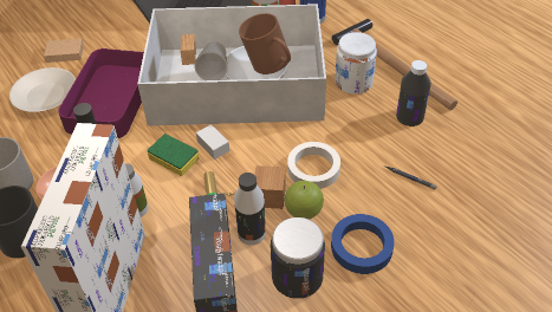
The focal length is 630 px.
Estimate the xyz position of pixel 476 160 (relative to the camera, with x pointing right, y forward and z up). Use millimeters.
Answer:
(402, 1268, -8)

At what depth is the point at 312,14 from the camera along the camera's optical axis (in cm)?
145.0

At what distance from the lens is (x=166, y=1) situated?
1619 mm

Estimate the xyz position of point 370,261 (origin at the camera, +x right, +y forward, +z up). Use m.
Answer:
(0.161, 1.090, -0.180)

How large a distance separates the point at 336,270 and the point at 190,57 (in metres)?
0.546

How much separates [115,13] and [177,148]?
555 mm

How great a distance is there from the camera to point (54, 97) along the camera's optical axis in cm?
141.2

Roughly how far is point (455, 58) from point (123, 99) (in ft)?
2.546

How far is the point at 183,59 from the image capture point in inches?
52.59

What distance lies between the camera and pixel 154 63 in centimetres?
141.6

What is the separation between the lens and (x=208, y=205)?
1.120 m

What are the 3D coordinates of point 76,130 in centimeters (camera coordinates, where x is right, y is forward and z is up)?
(-29.9, 94.2, 3.8)

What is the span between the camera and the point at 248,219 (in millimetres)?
1086

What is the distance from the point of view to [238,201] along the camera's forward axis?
1068mm

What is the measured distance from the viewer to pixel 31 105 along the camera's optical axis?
1.394 m
